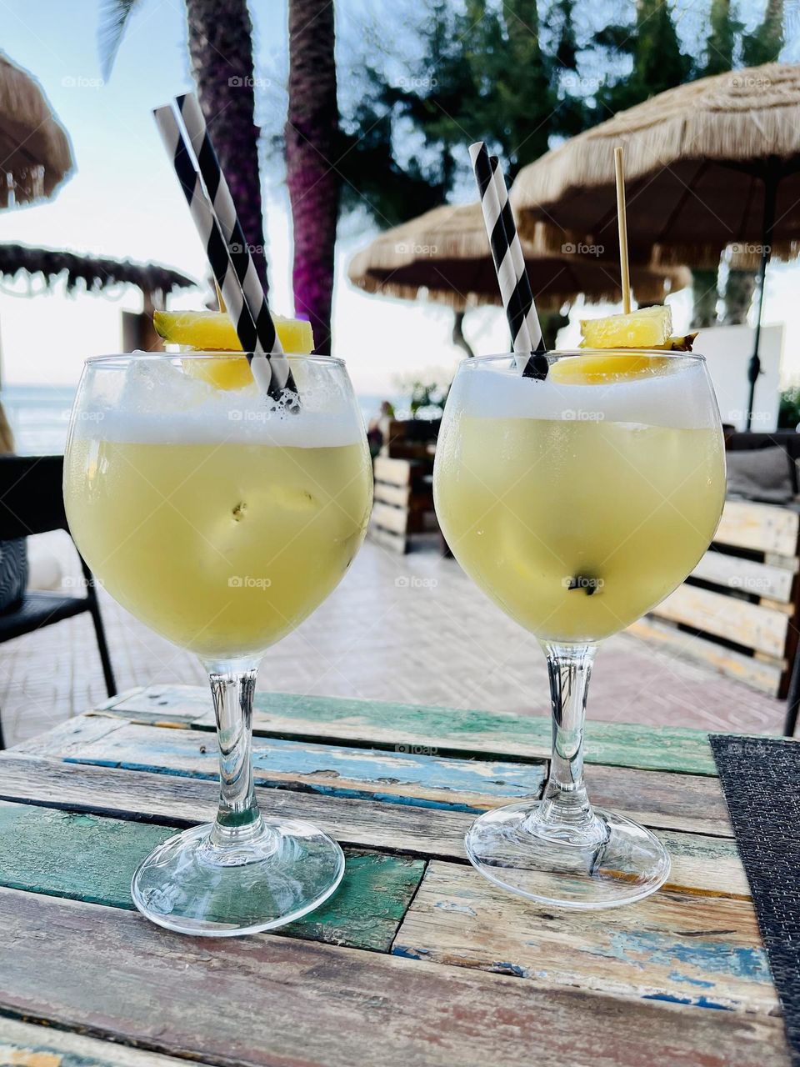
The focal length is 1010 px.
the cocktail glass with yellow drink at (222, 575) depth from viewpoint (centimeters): 33.4
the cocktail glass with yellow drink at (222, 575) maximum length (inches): 8.1
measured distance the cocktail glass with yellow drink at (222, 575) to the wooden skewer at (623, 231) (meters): 0.209
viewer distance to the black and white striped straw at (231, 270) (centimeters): 33.5
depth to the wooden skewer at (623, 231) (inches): 15.7
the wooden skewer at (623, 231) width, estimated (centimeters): 0.3
